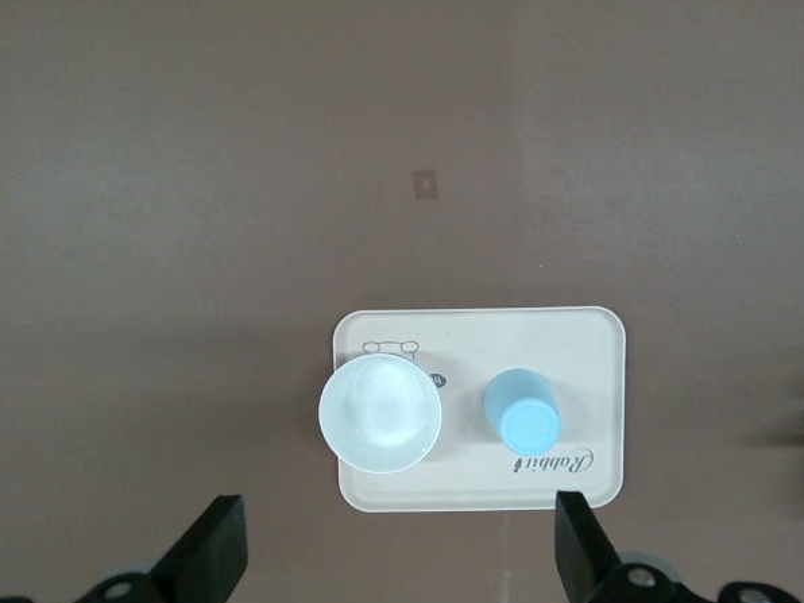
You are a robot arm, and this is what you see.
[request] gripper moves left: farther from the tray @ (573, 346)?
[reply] Yes.
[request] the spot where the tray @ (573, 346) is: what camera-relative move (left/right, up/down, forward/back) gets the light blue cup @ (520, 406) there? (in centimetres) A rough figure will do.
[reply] 7 cm right, then 5 cm up, then 8 cm forward.
